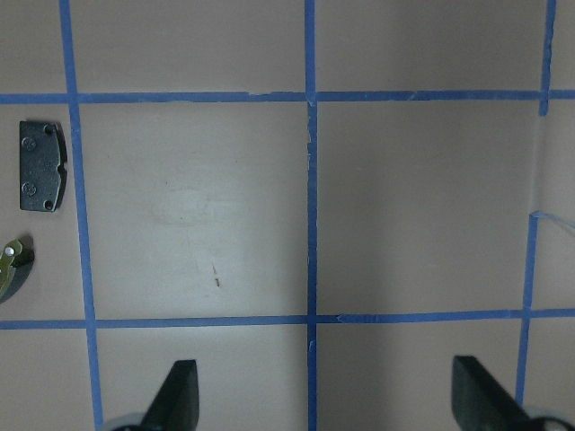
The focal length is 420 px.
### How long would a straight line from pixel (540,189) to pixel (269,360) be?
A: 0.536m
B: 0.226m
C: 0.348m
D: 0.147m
C

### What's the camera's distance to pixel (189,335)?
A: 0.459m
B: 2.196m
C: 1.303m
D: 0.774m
A

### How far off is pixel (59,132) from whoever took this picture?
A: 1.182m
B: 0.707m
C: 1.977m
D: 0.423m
D

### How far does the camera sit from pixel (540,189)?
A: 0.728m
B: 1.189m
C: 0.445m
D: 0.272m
C

